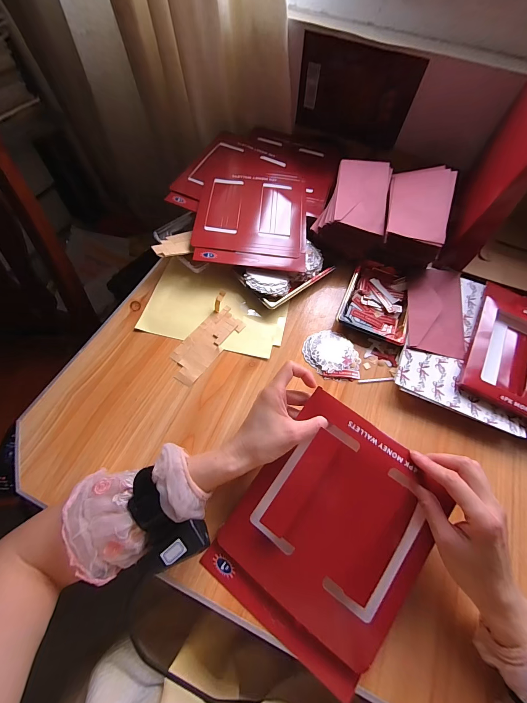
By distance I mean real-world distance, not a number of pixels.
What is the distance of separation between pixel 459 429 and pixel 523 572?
0.170 meters

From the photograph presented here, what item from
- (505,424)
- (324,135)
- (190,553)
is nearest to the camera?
(190,553)

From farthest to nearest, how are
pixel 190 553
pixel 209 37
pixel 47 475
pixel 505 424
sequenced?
1. pixel 209 37
2. pixel 505 424
3. pixel 47 475
4. pixel 190 553

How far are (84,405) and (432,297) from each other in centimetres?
57.2

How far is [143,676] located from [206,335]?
413mm

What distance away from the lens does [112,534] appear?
28.3cm

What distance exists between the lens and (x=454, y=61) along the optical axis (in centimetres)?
51.5

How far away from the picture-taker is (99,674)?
0.949 feet

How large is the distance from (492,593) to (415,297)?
0.396 meters

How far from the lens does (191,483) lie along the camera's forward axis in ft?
1.012

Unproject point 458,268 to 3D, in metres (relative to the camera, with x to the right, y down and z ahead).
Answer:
(0.359, -0.154, 0.537)

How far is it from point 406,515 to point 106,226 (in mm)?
1266

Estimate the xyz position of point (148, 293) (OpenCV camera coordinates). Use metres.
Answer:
(-0.199, -0.101, 0.506)

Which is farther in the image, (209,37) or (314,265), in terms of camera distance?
(209,37)

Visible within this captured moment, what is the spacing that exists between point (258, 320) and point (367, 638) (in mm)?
411

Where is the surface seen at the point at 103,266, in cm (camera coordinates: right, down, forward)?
(-59.5, -31.8, 108.4)

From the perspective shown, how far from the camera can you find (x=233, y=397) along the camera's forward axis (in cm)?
42.8

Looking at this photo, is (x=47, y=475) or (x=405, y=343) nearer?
(x=47, y=475)

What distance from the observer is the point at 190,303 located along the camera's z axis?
50.0cm

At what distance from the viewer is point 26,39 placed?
707mm

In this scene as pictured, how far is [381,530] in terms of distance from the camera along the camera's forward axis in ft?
1.029

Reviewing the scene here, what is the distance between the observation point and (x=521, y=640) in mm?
261

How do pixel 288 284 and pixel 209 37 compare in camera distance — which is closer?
pixel 288 284
